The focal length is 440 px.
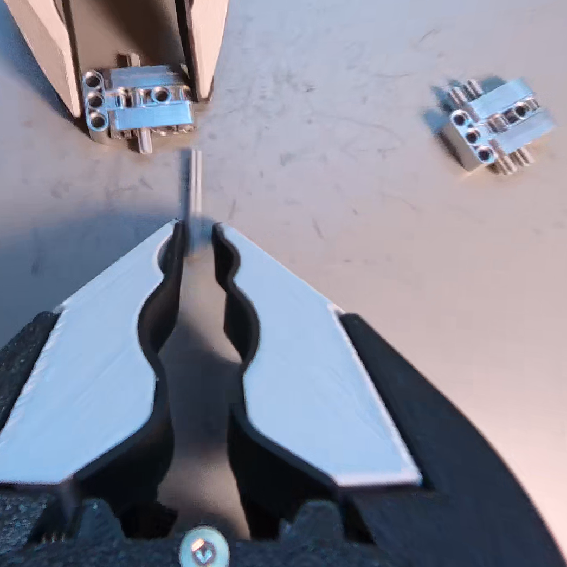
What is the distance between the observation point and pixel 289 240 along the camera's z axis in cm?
16.0

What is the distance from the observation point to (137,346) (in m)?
0.08

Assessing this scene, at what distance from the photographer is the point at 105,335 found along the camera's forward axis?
85 millimetres

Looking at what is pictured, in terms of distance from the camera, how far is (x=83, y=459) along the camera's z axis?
0.203 feet

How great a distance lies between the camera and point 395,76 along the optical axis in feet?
0.60

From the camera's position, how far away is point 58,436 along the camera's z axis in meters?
0.06
